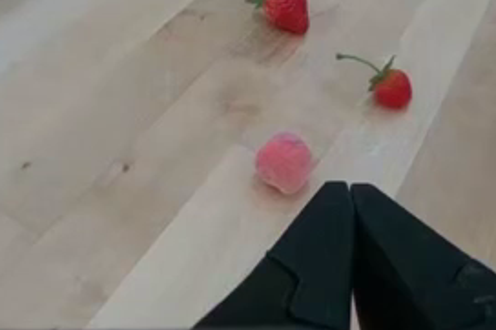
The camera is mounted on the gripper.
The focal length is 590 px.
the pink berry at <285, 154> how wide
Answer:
Something like 29 mm.
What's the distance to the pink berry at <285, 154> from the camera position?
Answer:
Somewhere near 314 mm.
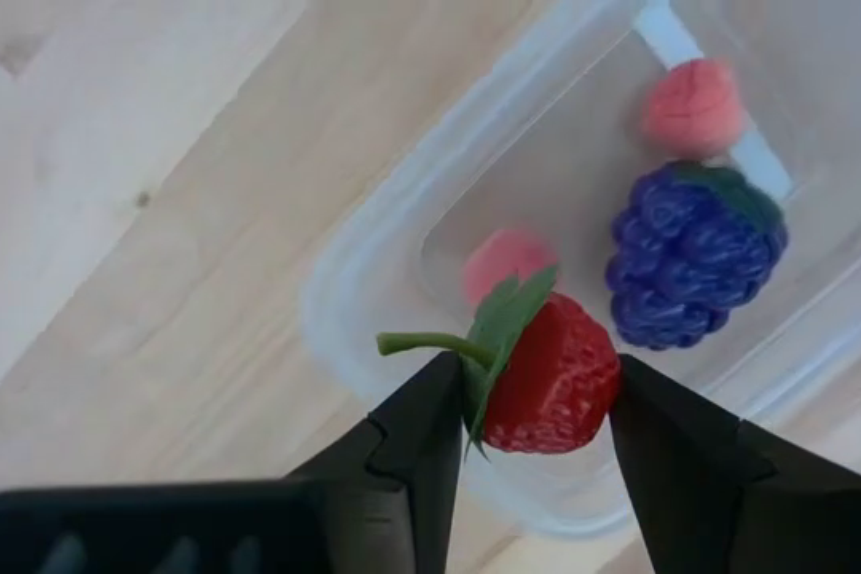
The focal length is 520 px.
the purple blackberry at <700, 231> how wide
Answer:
Something like 45 mm.
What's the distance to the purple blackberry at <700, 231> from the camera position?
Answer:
Somewhere near 139 mm.
